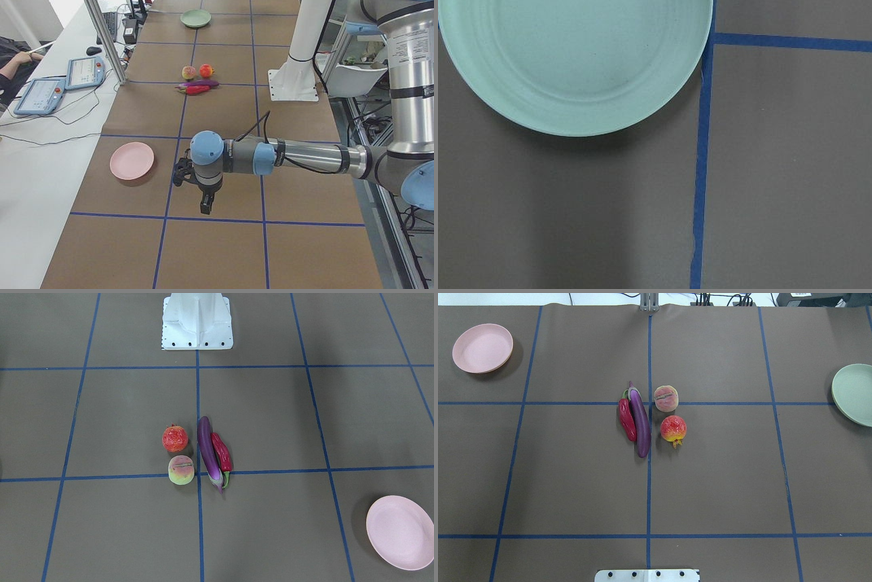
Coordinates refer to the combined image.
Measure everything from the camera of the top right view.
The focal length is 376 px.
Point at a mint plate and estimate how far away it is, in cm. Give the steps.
Location: (574, 34)
Endpoints: (445, 45), (704, 45)
Span in pixels = 704 - 445 = 259 px
Physical span ≈ 21.6 cm
Distance = focal length × physical span / span in pixels = 376 × 21.6 / 259 = 31.4 cm
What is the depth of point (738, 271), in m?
0.358
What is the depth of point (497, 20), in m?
0.330
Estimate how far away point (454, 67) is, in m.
0.340
